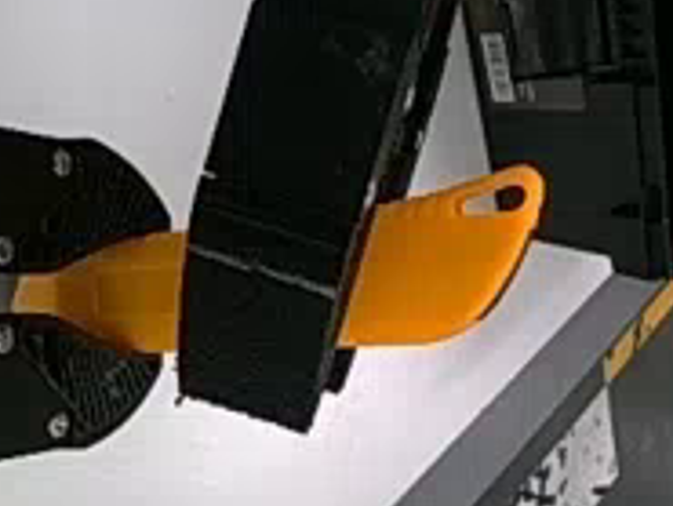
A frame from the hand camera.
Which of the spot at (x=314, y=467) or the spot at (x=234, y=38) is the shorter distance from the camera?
When the spot at (x=314, y=467) and the spot at (x=234, y=38) are compared by distance to the camera, the closer is the spot at (x=234, y=38).

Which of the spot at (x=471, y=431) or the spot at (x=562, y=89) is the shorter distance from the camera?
When the spot at (x=471, y=431) and the spot at (x=562, y=89) are compared by distance to the camera, the closer is the spot at (x=562, y=89).

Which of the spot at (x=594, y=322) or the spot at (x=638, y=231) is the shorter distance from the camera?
When the spot at (x=594, y=322) and the spot at (x=638, y=231) are compared by distance to the camera, the closer is the spot at (x=638, y=231).

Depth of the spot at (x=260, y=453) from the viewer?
The spot at (x=260, y=453) appears at a camera distance of 48.5 cm.

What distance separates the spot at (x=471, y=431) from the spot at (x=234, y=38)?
The spot at (x=471, y=431) and the spot at (x=234, y=38) sit about 176.1 cm from each other.

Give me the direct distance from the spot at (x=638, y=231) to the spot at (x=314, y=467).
The estimated distance from the spot at (x=314, y=467) to the spot at (x=638, y=231) is 26.7 cm.

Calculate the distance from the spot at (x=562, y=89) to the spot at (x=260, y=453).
The estimated distance from the spot at (x=260, y=453) to the spot at (x=562, y=89) is 30.2 cm.

